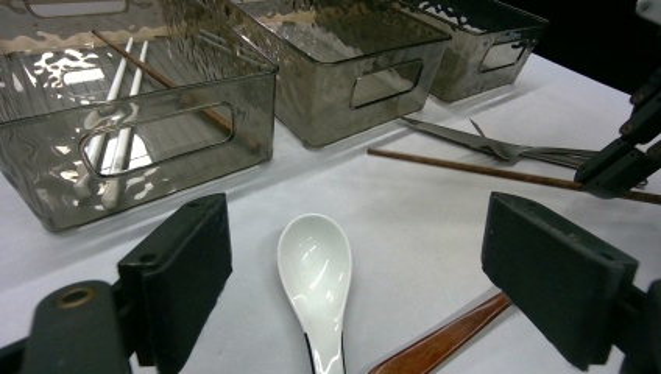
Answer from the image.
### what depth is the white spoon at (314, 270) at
18.9 cm

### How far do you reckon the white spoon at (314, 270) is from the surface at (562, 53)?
76.6 cm

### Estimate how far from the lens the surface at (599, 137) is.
36.4 cm

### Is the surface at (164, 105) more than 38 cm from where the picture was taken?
nope

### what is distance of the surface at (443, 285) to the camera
20.6 cm

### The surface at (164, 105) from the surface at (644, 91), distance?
30.9 cm

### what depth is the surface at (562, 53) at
68.8 cm

